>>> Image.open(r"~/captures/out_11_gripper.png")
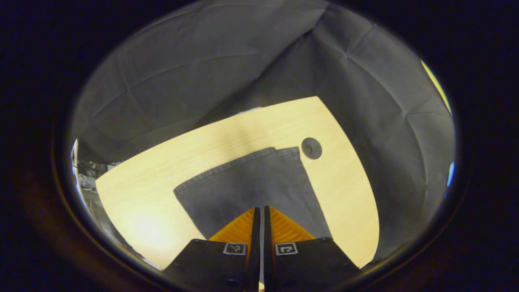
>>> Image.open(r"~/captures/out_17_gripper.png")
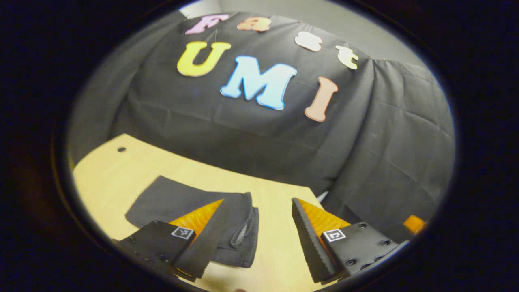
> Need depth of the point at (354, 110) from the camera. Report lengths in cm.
74.2 centimetres
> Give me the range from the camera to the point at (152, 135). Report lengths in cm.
70.3 centimetres
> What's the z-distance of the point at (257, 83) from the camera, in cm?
67.2 centimetres
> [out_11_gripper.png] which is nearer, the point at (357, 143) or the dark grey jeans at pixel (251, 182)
the dark grey jeans at pixel (251, 182)
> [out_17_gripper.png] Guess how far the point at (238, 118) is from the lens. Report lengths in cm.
73.5 centimetres
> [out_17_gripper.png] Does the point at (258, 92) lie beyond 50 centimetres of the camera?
yes
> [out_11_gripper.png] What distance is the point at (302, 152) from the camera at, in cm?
28.6 centimetres
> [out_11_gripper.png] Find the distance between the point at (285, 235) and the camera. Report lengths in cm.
7.2 centimetres
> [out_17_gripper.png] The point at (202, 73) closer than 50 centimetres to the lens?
no
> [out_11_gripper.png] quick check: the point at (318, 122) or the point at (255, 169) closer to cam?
the point at (255, 169)
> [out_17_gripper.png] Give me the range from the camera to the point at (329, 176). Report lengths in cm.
93.1 centimetres
